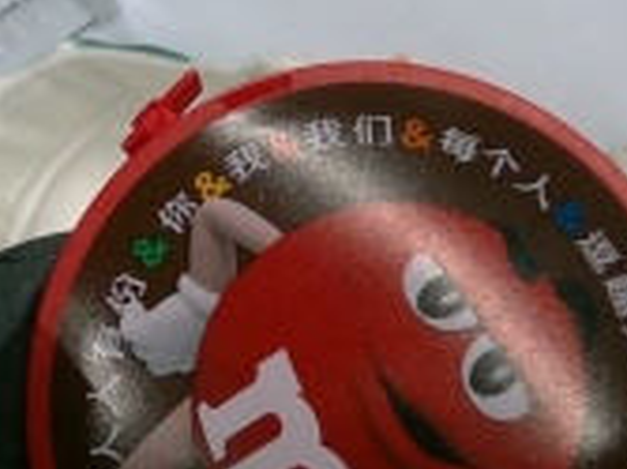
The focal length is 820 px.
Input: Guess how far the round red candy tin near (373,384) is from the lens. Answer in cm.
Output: 7.1 cm
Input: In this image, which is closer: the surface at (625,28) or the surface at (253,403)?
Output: The surface at (253,403)
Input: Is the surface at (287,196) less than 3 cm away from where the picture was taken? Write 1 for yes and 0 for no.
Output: 0
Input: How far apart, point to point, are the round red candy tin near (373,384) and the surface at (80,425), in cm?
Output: 2.5 cm
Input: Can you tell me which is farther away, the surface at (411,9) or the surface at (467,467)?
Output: The surface at (411,9)
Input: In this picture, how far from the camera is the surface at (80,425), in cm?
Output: 6.9 cm
